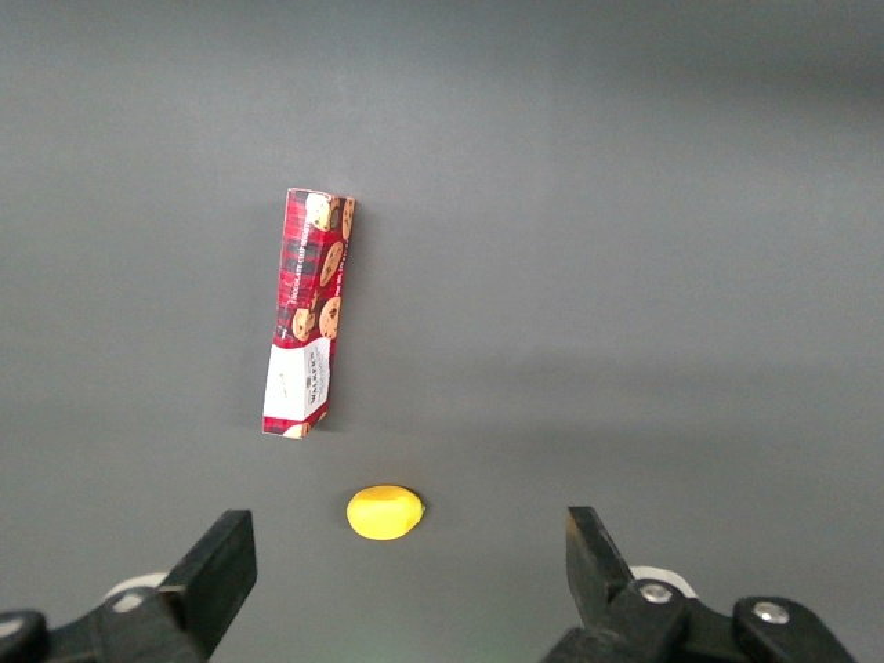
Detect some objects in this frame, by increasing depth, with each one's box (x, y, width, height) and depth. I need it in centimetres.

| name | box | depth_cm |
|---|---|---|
| red cookie box | [262, 188, 93, 250] | 47.6 |
| yellow lemon | [347, 485, 77, 55] | 57.3 |

